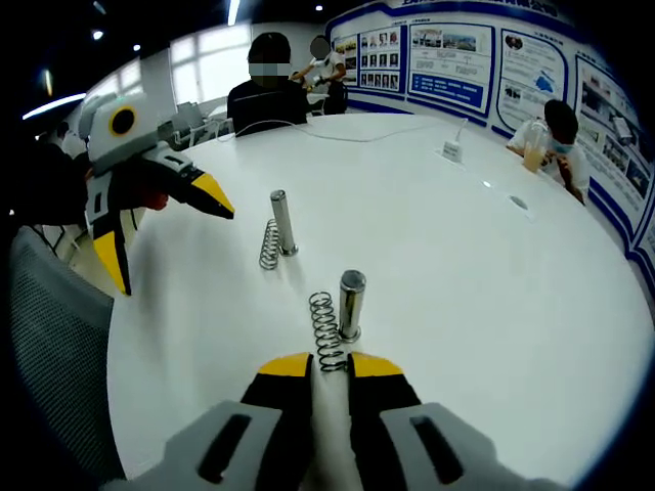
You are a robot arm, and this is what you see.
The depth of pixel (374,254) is 18 cm.
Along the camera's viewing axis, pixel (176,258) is 18 cm out.
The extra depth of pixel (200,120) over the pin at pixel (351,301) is 167 cm.
